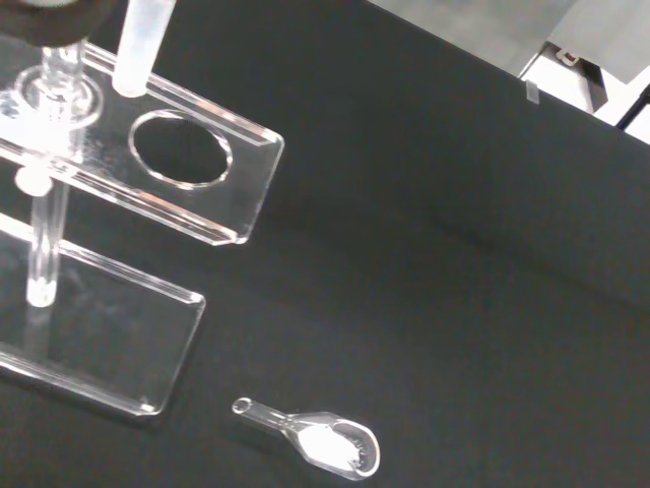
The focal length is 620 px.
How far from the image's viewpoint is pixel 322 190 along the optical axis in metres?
0.580

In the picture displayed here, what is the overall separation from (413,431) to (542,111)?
0.529 metres

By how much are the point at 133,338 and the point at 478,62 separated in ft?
2.008

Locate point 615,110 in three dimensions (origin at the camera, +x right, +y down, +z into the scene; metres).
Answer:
(0.831, -0.389, 1.808)

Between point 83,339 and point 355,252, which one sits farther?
point 355,252

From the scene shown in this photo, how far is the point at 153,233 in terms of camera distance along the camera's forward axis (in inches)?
18.84

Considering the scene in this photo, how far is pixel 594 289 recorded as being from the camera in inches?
26.04

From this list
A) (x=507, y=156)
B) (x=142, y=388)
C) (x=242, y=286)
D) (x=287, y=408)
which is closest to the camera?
(x=142, y=388)

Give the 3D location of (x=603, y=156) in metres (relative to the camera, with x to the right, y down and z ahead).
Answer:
(0.366, -0.118, 0.830)

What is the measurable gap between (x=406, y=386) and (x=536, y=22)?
80.6 cm

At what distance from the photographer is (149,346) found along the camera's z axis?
425 millimetres

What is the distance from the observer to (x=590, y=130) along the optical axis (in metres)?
0.855

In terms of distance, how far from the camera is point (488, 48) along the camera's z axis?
42.94 inches

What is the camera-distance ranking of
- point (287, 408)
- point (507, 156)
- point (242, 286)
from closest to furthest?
point (287, 408), point (242, 286), point (507, 156)

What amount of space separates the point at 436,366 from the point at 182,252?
22.7cm

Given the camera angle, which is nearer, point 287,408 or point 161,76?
point 287,408

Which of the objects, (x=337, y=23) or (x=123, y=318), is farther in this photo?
(x=337, y=23)

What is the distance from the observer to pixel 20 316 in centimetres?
40.2

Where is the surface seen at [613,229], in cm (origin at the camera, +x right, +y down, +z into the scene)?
(33.8, -1.9, 74.0)

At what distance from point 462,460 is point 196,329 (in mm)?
224

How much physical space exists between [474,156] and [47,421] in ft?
1.701

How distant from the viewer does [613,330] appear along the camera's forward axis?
0.635 m

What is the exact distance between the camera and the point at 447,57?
0.810 meters
